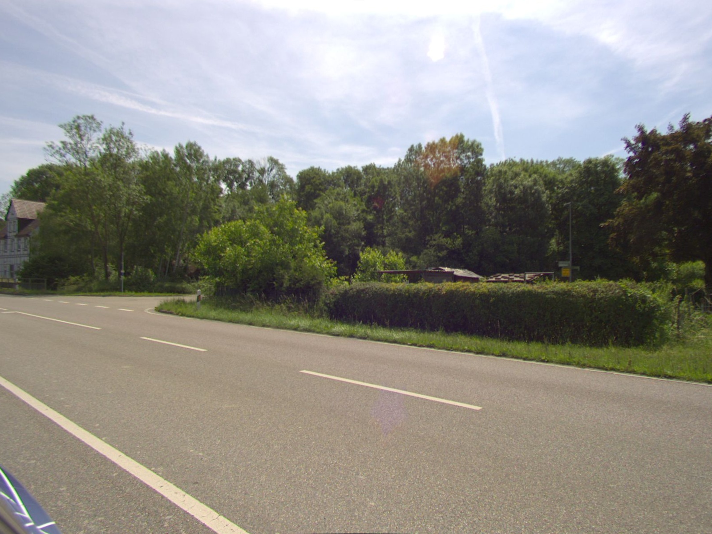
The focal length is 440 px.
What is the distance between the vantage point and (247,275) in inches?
807

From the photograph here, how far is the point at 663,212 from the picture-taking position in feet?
93.0

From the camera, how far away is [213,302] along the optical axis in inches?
809

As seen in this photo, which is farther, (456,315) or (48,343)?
(456,315)

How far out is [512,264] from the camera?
161ft

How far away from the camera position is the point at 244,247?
23.1 m

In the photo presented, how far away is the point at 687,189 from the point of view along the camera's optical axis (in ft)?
87.4

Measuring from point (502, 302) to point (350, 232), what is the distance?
44003 millimetres

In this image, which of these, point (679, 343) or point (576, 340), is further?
point (576, 340)

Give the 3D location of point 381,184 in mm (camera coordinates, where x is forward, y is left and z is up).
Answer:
(61821, -3552, 11184)

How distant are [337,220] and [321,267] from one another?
34603mm

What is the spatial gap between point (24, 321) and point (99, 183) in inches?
1043

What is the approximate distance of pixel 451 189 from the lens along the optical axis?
2109 inches

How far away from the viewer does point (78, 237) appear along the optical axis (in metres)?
47.6

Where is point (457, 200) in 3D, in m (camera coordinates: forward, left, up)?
(52.87, -12.13, 7.74)

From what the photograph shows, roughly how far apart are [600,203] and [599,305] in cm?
4553

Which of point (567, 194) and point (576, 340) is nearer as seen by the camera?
point (576, 340)

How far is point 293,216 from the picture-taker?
2295cm

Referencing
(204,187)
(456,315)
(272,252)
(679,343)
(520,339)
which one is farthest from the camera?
(204,187)

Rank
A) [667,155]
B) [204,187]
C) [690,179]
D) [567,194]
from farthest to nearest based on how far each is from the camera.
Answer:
[567,194] > [204,187] > [667,155] > [690,179]

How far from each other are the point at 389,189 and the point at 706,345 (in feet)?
183

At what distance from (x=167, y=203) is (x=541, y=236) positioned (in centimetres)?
4185

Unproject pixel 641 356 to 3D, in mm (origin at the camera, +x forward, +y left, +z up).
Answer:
(8558, -5551, -1695)
